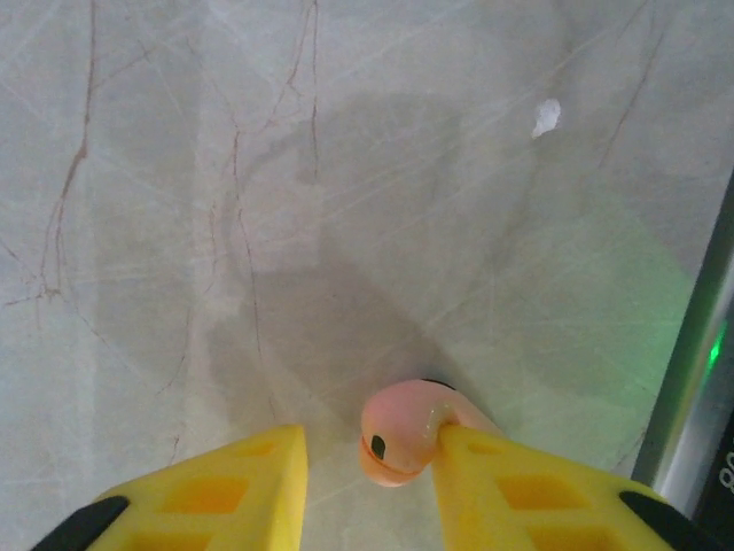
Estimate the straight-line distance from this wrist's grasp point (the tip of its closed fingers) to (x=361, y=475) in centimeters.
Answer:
0.7

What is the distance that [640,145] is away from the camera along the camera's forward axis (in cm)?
7.7

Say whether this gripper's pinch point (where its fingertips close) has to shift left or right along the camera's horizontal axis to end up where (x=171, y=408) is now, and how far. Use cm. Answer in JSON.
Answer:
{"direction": "left", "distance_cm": 4.0}

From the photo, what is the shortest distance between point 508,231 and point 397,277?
2.2cm

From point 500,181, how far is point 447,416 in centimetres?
4.5

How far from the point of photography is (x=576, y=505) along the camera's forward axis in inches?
2.43

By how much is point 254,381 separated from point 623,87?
0.09 meters

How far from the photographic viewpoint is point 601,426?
9.0cm

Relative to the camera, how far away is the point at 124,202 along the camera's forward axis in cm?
8.2

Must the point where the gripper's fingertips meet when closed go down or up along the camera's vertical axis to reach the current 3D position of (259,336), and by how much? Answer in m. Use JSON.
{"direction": "up", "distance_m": 0.023}

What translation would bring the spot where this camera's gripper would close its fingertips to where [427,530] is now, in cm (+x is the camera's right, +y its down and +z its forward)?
(1.3, 2.0, 0.5)

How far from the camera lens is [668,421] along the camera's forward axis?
9.0 centimetres

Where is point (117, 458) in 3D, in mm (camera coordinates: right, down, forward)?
(-52, 39, 95)

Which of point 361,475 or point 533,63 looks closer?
point 533,63

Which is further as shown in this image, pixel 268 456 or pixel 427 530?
pixel 427 530

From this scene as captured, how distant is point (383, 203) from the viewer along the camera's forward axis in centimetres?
8.0

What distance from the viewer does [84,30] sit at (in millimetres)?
75

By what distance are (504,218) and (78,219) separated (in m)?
0.08

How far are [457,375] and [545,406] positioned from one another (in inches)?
0.75

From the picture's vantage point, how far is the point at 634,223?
8.0 cm

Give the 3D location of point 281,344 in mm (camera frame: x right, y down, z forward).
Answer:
(-16, 13, 88)

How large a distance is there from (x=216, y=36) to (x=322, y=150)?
2.5cm

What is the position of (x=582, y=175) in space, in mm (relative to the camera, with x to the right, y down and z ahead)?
(39, -18, 78)

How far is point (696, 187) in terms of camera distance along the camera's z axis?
0.08 metres
